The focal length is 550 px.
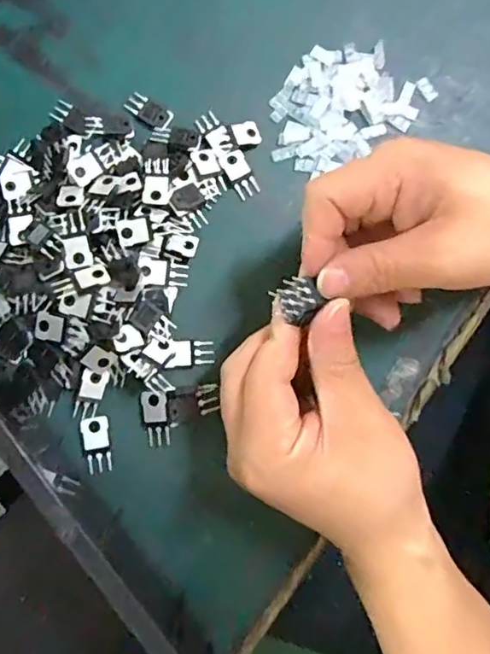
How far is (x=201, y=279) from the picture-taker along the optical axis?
0.331 m

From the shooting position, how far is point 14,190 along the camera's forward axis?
0.309 metres

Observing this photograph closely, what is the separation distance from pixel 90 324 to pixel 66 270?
34 millimetres

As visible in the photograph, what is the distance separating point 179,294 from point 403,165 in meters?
0.147

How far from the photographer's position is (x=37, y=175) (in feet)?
1.030

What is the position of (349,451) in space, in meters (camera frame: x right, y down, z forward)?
(0.044, 0.051, 0.258)

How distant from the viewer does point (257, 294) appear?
1.117 feet

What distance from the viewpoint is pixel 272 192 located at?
1.112 ft

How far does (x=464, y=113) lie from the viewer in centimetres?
35.6

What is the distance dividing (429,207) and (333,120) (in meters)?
0.128

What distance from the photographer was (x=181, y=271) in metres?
0.323

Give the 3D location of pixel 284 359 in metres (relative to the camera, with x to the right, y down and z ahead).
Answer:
(0.017, 0.011, 0.264)

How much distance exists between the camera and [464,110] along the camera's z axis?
14.01 inches

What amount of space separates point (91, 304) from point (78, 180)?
7.6 cm

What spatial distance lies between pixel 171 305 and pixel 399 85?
0.678 feet

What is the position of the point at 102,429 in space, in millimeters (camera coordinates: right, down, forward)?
(-84, 54, 317)

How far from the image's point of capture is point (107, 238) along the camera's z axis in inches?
12.24
